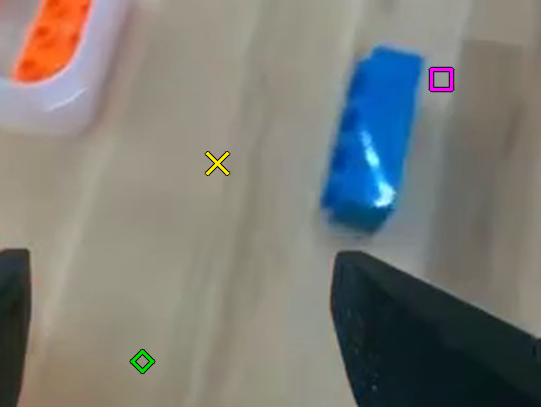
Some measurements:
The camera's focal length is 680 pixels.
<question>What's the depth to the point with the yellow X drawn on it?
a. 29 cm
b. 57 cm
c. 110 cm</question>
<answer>a</answer>
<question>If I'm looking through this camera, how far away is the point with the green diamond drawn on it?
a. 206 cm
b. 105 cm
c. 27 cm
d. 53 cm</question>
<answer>c</answer>
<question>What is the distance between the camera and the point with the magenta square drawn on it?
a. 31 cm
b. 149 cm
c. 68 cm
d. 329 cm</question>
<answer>a</answer>
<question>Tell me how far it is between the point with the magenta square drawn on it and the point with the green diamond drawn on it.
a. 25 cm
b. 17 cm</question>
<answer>b</answer>
